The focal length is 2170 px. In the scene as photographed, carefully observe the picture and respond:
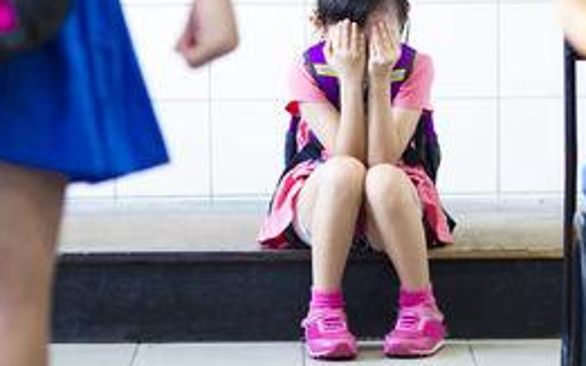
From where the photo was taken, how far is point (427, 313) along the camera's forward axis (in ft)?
14.1

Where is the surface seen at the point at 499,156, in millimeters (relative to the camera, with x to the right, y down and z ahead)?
(495, -65, 5190)

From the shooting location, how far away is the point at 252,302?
4506mm

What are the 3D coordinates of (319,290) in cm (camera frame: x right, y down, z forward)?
(5, 21, 432)

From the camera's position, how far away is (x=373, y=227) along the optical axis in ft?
14.5

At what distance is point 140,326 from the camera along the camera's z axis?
4537 mm

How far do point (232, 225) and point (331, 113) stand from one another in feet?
1.64

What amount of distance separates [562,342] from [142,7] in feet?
4.95

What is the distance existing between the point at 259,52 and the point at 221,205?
1.23ft

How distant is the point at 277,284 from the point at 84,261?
40cm

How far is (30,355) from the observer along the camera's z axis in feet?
7.66

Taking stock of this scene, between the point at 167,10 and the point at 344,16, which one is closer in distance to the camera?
the point at 344,16

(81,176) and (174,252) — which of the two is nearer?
(81,176)

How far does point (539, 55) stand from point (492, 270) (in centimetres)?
85

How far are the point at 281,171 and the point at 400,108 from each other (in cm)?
72

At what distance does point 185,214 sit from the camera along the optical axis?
505 centimetres

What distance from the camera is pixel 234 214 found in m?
5.01

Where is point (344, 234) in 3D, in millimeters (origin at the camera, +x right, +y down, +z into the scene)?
(103, 103, 4316)

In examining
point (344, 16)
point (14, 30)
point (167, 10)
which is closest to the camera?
point (14, 30)

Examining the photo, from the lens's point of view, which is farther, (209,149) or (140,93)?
(209,149)

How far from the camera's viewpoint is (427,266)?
439 centimetres

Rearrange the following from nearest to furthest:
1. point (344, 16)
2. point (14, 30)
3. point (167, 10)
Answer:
point (14, 30) < point (344, 16) < point (167, 10)

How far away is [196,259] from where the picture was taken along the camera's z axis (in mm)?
4497
